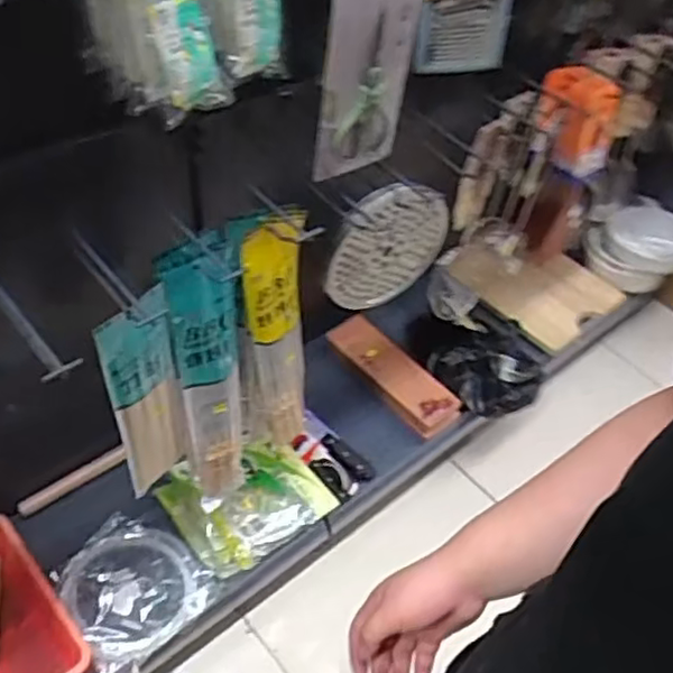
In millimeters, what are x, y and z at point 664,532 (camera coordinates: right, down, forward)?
(219, 131, 481)

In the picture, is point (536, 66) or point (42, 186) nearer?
point (42, 186)

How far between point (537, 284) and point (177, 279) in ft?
4.179

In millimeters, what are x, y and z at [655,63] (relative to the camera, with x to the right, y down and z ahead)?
(616, -526, 1419)

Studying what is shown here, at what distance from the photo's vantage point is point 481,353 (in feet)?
5.614

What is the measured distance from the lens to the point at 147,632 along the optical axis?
1280 mm

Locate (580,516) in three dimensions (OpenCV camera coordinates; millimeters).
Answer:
(192, 142, 567)

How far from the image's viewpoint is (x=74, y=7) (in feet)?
2.440

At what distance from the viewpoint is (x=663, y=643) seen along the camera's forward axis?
1.496 ft

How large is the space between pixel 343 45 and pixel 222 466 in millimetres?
649

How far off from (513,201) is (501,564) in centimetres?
94.4

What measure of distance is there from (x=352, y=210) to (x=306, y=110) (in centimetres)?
24.4

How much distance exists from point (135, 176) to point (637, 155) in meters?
1.216

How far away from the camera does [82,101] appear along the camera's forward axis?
2.954ft

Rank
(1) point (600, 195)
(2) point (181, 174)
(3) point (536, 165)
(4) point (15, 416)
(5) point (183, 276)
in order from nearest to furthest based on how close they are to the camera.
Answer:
(5) point (183, 276), (2) point (181, 174), (3) point (536, 165), (4) point (15, 416), (1) point (600, 195)

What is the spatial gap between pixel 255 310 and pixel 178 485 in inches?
22.55

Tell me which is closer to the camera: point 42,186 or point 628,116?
point 42,186

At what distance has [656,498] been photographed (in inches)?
19.22

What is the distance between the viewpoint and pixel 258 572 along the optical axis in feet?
4.530

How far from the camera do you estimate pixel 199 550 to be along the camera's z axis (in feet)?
4.569

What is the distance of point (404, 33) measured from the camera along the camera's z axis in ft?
2.926

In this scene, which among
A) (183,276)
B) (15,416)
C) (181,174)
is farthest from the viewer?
(15,416)

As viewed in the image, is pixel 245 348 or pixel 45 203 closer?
pixel 45 203
